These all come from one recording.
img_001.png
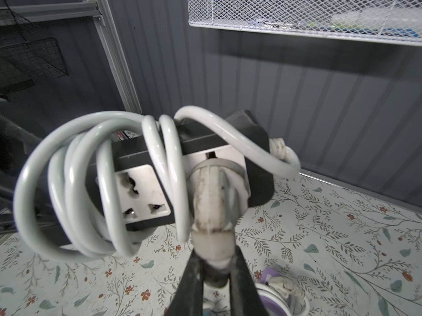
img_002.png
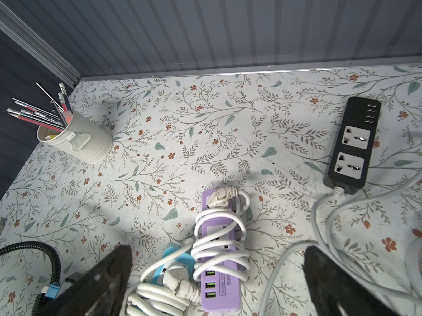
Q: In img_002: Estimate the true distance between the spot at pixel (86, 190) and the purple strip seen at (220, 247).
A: ~38.3 cm.
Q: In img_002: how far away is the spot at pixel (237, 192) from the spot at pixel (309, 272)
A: ~18.4 cm.
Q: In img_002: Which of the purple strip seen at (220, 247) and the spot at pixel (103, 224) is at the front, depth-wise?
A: The purple strip seen at (220, 247).
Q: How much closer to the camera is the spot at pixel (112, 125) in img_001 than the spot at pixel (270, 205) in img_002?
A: 20.8 cm.
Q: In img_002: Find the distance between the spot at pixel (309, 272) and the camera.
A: ~9.7 cm.
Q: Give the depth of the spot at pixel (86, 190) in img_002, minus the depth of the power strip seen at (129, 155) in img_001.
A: 35.8 cm.
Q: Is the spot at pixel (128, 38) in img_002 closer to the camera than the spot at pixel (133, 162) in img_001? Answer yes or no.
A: No.
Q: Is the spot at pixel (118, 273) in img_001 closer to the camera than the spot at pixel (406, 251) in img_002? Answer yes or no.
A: No.
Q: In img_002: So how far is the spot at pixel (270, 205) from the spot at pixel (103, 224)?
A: ~35.2 cm.
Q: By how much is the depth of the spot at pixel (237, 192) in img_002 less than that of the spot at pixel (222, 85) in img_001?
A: 26.7 cm.
